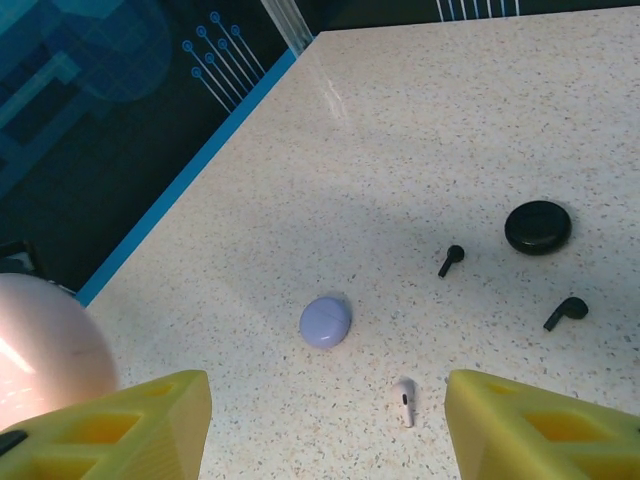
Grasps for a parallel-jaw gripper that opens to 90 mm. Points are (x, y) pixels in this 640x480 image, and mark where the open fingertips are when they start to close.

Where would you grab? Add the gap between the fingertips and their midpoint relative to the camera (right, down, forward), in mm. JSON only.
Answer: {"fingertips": [[493, 237], [586, 227]], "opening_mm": 70, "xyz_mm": [181, -9, 326]}

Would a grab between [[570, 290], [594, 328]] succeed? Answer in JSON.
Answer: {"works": true}

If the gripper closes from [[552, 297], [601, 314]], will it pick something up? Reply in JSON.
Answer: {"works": true}

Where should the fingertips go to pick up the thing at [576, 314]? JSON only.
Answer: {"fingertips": [[536, 295], [609, 337]]}

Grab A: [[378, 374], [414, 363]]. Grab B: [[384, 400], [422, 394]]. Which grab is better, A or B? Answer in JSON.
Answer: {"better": "B", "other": "misses"}

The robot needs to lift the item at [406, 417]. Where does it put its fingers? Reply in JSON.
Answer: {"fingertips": [[387, 409], [424, 396]]}

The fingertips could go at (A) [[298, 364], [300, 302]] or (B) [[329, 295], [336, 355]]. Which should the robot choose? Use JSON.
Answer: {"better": "B", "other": "slips"}

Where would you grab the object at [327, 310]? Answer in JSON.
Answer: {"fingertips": [[303, 355], [351, 296]]}

